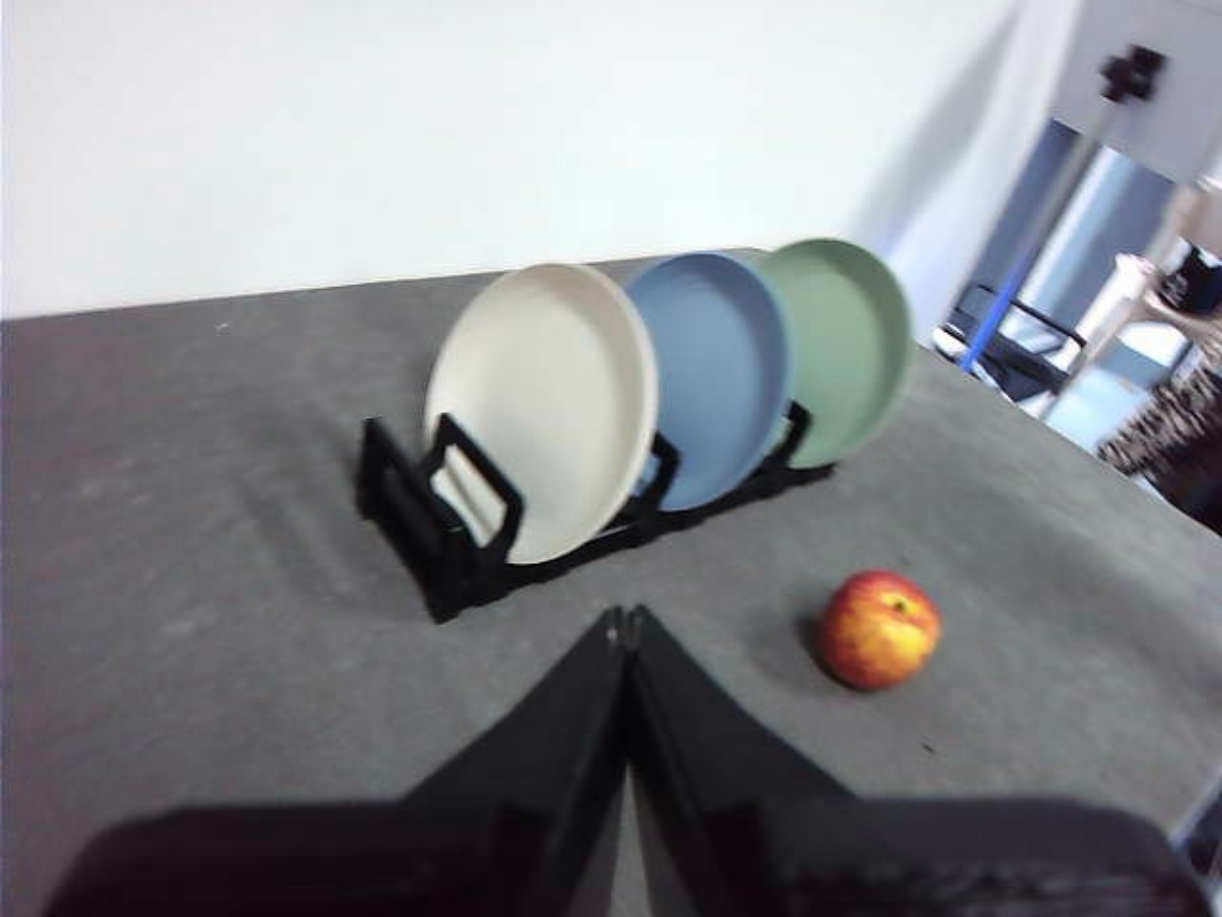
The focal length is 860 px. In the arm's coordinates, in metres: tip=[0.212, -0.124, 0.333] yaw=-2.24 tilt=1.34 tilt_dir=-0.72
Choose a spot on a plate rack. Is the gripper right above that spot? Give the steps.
Plate rack: pixel (428, 514)
Where the gripper would land: below the image
Gap right in the image: about -0.070 m
Gap up in the image: about 0.324 m
Image right, in the arm's axes = (cos(yaw), sin(yaw)) = (cos(-2.24), sin(-2.24)) = (-0.620, -0.784)
Image up, in the arm's axes = (-sin(yaw), cos(yaw)) = (0.784, -0.620)
Move = gap right * image right + gap up * image up = -0.070 * (-0.620, -0.784) + 0.324 * (0.784, -0.620) = (0.297, -0.146) m
Goal = tip + move = (0.212, -0.124) + (0.297, -0.146) = (0.509, -0.270) m
Length of the move = sqrt(0.297^2 + (-0.146)^2) = 0.331 m
Lined up (within 0.02 m)? 0.331 >= 0.02, so no
